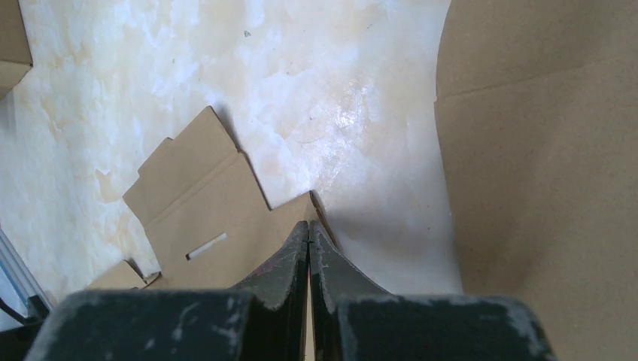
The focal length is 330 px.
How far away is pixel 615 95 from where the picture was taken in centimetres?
8.9

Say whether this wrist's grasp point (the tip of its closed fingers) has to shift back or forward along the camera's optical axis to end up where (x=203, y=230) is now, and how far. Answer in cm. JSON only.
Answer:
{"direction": "forward", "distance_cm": 5.8}

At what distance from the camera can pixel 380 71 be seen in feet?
0.414

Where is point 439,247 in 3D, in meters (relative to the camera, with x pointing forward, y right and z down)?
(0.124, 0.046, 0.025)

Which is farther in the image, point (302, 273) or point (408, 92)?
point (408, 92)

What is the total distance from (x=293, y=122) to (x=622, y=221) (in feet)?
0.405

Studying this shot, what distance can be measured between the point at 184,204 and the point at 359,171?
0.432 feet

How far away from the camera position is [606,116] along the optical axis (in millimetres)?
91

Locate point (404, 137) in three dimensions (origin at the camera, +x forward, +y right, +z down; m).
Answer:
(0.125, 0.033, -0.017)

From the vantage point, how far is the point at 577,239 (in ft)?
0.324

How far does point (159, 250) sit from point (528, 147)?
241mm

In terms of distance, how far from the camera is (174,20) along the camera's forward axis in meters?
0.191

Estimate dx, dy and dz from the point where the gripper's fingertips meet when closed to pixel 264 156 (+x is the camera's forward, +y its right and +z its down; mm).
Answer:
(19, -24, -34)

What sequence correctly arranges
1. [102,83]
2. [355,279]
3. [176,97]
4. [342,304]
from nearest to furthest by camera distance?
[342,304], [355,279], [176,97], [102,83]

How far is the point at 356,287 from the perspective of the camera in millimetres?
78

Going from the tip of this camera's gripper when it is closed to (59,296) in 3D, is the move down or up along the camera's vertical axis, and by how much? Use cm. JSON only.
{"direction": "down", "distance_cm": 12.3}

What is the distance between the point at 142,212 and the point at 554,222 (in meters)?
0.255

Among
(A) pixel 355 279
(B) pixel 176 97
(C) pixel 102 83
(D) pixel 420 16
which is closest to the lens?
(A) pixel 355 279

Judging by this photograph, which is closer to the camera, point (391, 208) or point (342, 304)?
point (342, 304)

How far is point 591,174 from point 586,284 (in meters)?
0.034

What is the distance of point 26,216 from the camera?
42.5 cm

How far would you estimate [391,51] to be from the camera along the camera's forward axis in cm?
12.2

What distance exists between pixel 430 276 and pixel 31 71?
1.387 ft

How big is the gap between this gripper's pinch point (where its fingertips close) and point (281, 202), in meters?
0.026

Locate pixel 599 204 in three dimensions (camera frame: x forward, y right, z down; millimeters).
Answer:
(94, 82, 6)

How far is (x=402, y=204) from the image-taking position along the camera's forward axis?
0.426 feet

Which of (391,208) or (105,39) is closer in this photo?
(391,208)
